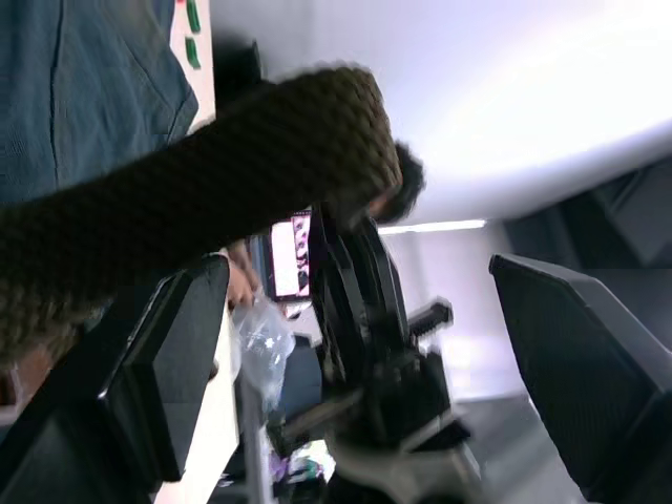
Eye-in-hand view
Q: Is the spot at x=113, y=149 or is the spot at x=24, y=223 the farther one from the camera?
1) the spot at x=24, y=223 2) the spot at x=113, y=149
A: 2
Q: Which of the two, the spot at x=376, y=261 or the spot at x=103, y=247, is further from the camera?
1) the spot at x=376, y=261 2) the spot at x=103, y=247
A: 1
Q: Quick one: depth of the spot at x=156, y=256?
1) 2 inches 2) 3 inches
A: 2
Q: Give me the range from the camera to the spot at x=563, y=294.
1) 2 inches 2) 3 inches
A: 2
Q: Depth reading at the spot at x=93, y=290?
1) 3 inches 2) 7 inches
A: 1
